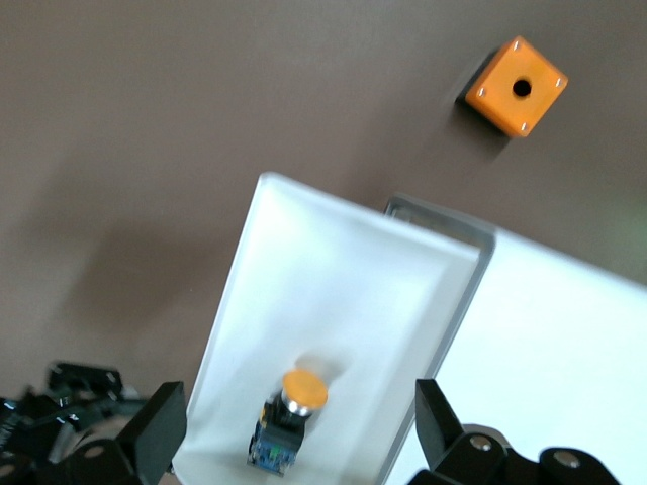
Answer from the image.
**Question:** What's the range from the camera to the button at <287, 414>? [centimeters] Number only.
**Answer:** 31

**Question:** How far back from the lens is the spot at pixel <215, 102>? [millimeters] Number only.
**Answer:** 472

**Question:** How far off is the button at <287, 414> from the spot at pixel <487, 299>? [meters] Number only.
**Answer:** 0.18

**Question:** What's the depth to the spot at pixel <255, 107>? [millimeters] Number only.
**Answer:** 475

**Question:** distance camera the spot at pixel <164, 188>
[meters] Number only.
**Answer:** 0.49

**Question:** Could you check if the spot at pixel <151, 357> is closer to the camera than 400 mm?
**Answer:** no

